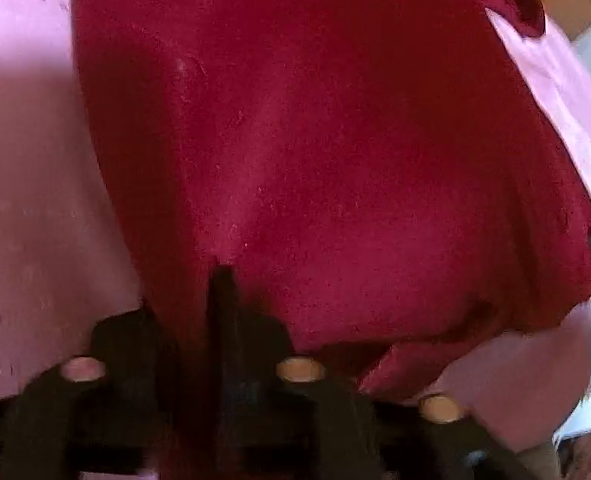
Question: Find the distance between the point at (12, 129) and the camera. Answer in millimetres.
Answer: 124

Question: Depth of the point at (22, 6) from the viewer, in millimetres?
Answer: 139

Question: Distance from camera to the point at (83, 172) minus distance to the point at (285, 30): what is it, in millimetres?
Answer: -79

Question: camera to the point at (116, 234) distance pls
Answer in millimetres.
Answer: 137

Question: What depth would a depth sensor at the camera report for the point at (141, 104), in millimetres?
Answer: 147

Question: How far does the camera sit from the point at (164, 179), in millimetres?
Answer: 136

